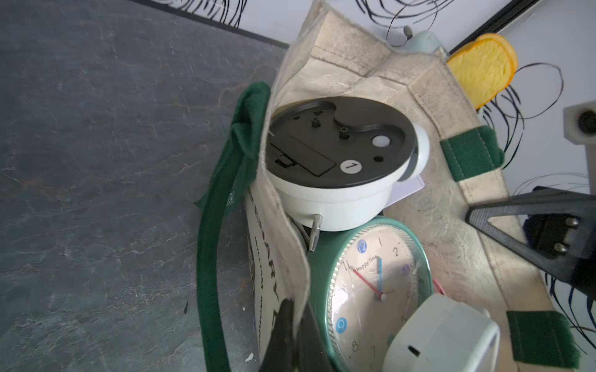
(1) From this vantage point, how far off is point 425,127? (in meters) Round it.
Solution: 0.19 meters.
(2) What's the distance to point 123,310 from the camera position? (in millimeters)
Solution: 224 millimeters.
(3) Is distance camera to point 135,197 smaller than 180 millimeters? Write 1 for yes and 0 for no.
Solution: 0
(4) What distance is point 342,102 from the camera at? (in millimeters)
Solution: 156 millimeters.
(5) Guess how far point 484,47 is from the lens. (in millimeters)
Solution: 382 millimeters.
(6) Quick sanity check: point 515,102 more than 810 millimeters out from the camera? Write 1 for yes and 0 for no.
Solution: 0
